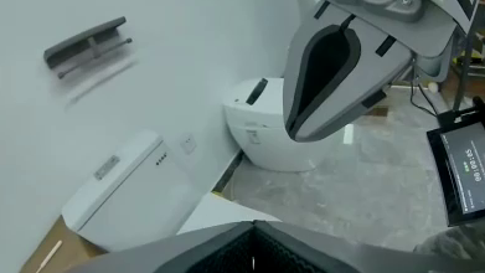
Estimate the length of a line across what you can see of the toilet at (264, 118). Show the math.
Real size ≈ 68.9 cm
Endpoints: (232, 91), (318, 164)
Size in the image = √((318 − 232)² + (164 − 91)²) = 113 px
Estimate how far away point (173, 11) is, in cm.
78.6
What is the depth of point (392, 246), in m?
0.67
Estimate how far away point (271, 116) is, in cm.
93.2
